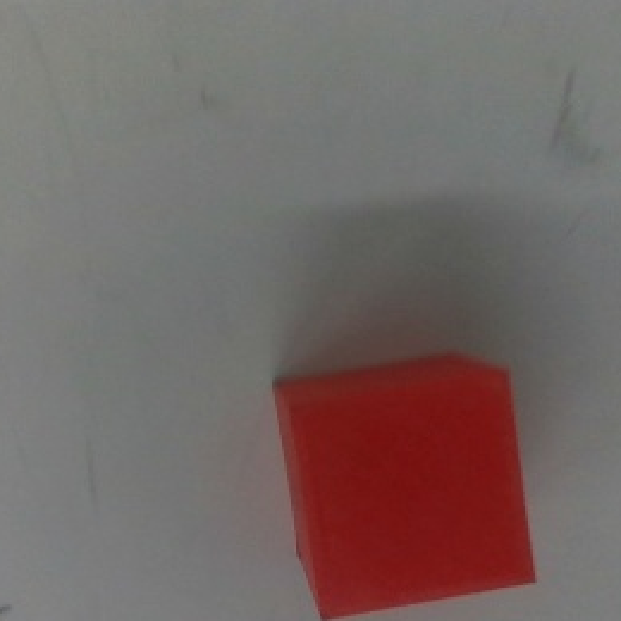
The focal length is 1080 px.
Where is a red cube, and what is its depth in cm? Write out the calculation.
Location: (402, 483)
Endpoints: (292, 500), (521, 467)
Span in pixels = sqrt((521 - 292)**2 + (500 - 467)**2) = 231 px
True span ~ 5.0 cm
Depth = focal length * true span / span in pixels = 1080 * 5.0 / 231 = 23.4 cm
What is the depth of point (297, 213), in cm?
26.9
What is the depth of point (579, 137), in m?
0.272
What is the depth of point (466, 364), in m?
0.261
